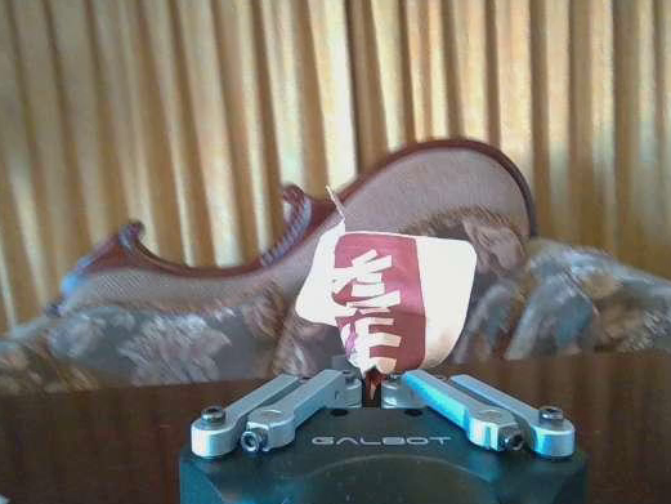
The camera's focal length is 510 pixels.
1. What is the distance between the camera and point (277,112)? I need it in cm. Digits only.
217.3
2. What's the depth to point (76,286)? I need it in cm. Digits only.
172.9
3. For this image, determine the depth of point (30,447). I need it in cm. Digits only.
45.3
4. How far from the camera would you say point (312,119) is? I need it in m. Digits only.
2.173
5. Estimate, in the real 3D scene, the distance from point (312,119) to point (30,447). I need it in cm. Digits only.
188.4
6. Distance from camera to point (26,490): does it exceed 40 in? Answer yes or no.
No.
